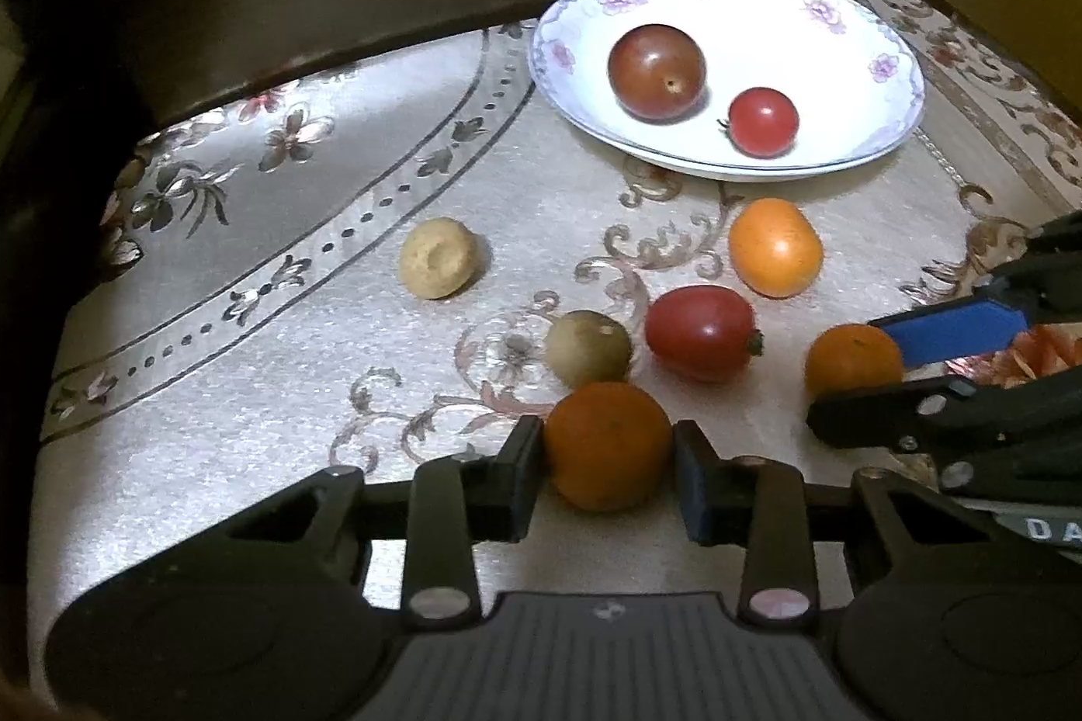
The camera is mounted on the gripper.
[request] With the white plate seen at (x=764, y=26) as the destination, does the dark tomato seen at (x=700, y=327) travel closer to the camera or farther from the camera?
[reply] Farther
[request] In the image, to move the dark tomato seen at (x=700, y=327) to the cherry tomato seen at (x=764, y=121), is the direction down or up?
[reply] Up
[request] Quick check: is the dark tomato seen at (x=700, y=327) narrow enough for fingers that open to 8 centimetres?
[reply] Yep
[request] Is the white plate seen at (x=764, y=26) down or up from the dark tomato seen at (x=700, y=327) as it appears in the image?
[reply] Up
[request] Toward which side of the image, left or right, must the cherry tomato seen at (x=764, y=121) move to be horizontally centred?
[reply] Left
